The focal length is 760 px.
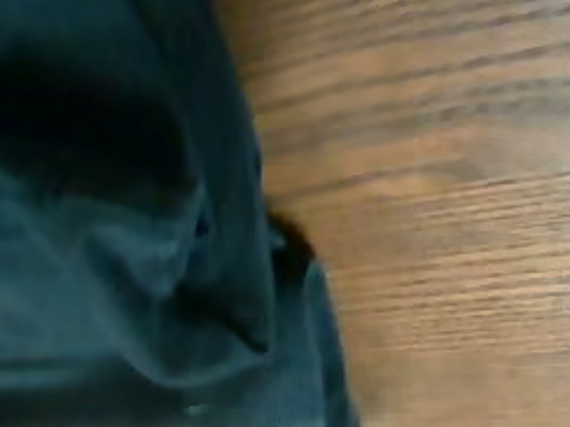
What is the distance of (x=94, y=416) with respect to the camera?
175 millimetres

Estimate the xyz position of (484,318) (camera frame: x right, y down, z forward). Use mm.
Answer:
(40, 21, 154)

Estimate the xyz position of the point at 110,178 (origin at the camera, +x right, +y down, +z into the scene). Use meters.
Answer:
(-0.030, -0.006, 0.131)

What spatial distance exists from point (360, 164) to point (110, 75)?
0.047 m

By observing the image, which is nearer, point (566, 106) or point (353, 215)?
point (566, 106)

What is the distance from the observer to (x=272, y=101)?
0.446ft

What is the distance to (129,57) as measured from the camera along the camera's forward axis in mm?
126

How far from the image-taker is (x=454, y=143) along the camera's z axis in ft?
0.437

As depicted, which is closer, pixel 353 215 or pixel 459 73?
pixel 459 73

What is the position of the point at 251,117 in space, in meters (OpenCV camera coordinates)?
(-0.006, -0.017, 0.133)

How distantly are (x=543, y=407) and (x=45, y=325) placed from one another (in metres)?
0.109

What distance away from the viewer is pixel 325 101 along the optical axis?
0.134 metres

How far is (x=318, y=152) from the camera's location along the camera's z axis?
0.140 m

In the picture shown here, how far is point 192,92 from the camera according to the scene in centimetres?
12.6

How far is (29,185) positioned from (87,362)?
0.171 feet

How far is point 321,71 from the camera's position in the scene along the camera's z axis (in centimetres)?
13.1

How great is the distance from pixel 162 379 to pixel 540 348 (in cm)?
7.7

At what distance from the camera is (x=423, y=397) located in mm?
170

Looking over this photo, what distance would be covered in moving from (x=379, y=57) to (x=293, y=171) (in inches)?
1.10

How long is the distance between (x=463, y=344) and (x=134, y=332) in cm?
6.8
